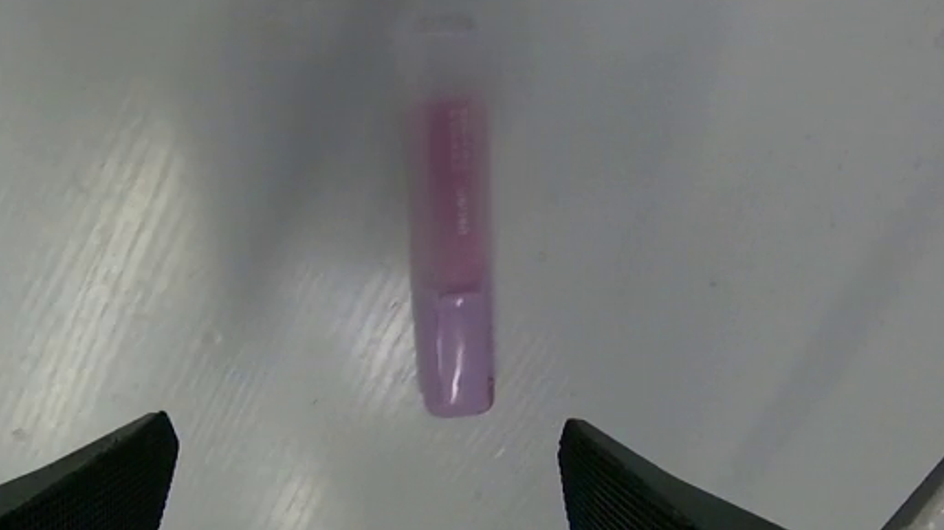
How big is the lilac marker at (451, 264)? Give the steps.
Actual size ≈ 12.1 cm
Edges: (445, 21), (455, 415)
Size in the image = sqrt((455 - 445)^2 + (415 - 21)^2) = 394 px
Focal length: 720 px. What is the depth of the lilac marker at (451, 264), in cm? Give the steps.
Depth = focal length * actual size / size in the image = 720 * 12.1 / 394 = 22.1 cm
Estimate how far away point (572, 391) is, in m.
0.25
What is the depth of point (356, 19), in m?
0.20
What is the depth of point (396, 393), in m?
0.24
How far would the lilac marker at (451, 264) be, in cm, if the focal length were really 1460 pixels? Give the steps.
Depth = focal length * actual size / size in the image = 1460 * 12.1 / 394 = 44.8 cm
